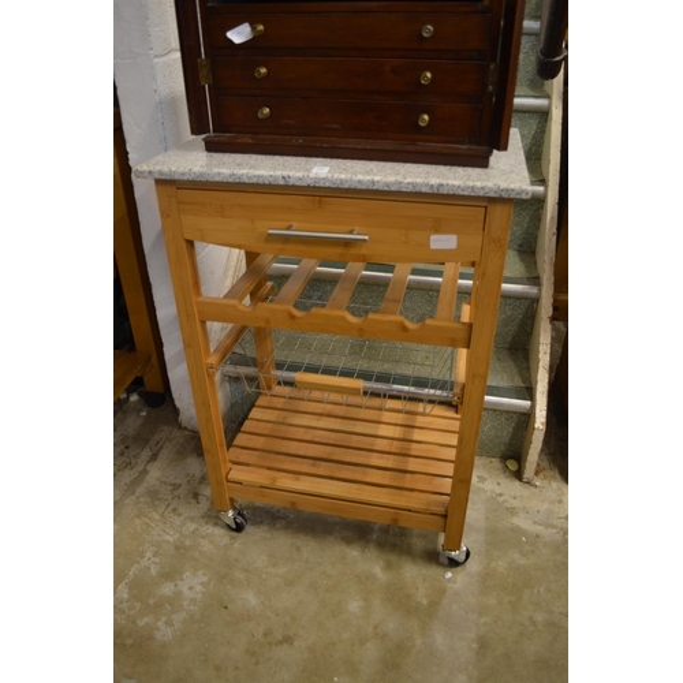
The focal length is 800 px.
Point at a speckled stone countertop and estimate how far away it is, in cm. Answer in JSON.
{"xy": [344, 171], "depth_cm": 123.8}
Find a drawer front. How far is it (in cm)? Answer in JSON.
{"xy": [333, 221], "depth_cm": 127.6}
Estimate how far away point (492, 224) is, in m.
1.222
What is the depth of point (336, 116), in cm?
128.5
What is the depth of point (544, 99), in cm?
179.6
